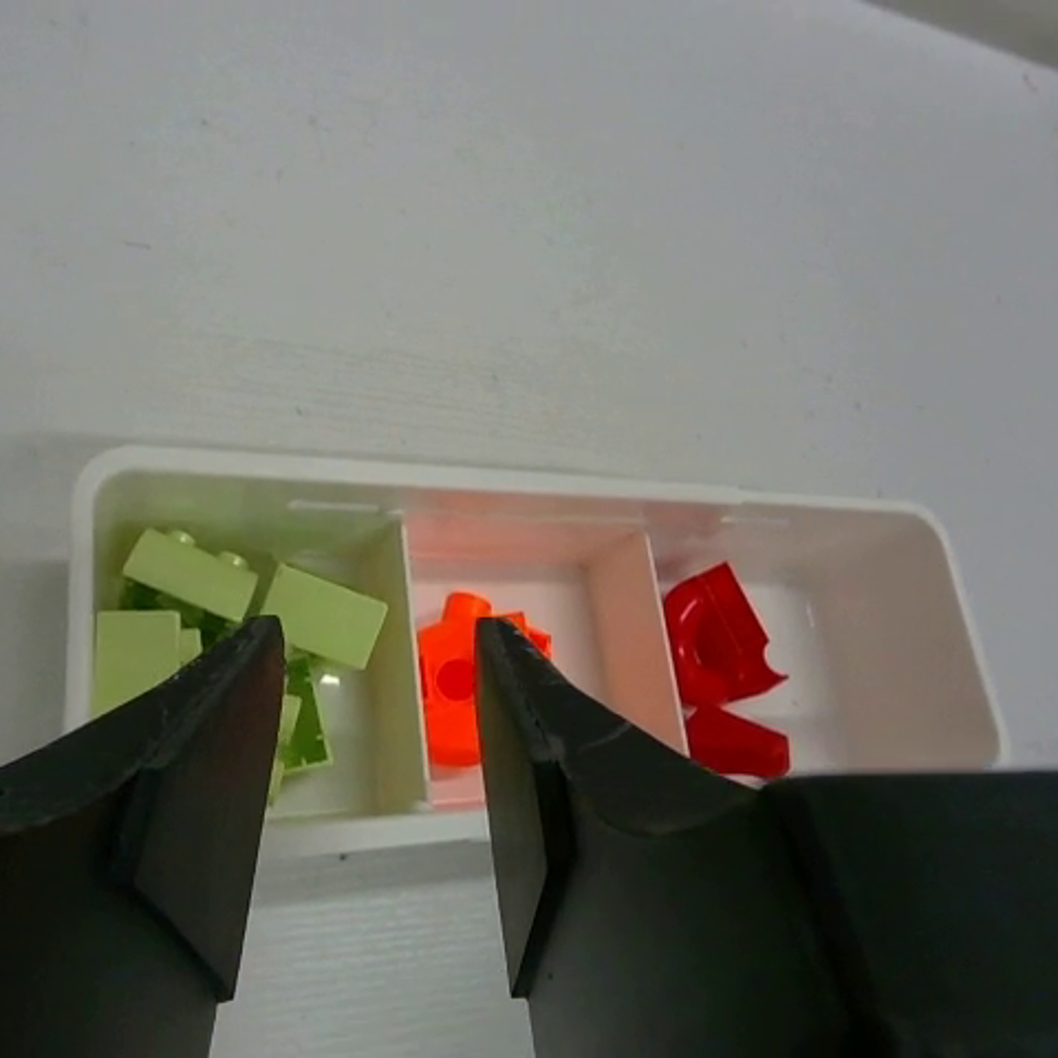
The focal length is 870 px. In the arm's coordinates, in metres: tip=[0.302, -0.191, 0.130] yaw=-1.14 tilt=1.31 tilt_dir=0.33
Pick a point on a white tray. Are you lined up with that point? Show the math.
White tray: pixel (851, 578)
Where the gripper would land if it went straight down: (259, 751)
Error right in the image ≈ 0.225 m
Error up in the image ≈ 0.075 m
Image right, in the arm's axes = (cos(yaw), sin(yaw)) = (cos(-1.14), sin(-1.14)) = (0.418, -0.909)
Image up, in the arm's axes = (-sin(yaw), cos(yaw)) = (0.909, 0.418)
Move = error right × image right + error up × image up = 0.225 × (0.418, -0.909) + 0.075 × (0.909, 0.418) = (0.162, -0.173) m
Goal = tip + move = (0.302, -0.191) + (0.162, -0.173) = (0.464, -0.364) m
Distance to move = √(0.162² + (-0.173)²) = 0.237 m
Lined up (within 0.02 m)? 0.237 ≥ 0.02, so no
